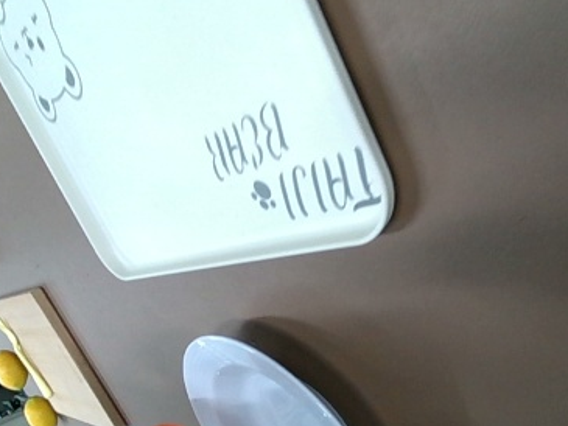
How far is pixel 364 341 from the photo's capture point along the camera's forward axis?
371mm

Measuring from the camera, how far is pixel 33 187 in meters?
0.67

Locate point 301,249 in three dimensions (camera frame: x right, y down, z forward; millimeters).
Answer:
(10, 22, 356)

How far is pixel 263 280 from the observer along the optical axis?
1.391ft

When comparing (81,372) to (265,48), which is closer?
(265,48)

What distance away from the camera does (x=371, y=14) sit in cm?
26.6

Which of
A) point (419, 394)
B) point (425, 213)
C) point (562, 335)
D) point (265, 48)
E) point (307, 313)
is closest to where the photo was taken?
point (562, 335)

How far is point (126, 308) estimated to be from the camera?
642 millimetres

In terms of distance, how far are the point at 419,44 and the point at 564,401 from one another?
0.18 m

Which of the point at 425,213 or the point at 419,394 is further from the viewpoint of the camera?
the point at 419,394

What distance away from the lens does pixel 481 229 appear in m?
0.27

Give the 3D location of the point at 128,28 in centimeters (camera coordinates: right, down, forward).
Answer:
(-9.8, -11.6, 39.6)

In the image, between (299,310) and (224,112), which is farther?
(299,310)

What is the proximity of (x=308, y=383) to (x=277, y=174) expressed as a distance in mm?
178

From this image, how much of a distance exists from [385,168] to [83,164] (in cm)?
33.3

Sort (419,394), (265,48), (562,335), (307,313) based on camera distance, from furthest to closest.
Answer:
(307,313) → (419,394) → (265,48) → (562,335)

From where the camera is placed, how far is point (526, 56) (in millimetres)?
225

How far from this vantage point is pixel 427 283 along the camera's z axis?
12.28 inches

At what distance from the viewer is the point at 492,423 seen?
0.32 meters

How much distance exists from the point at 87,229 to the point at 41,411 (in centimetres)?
75.9

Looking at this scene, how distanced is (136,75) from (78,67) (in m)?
0.08

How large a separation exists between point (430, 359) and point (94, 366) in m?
0.63

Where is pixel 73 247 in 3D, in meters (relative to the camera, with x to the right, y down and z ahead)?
(-0.231, 0.040, 0.670)
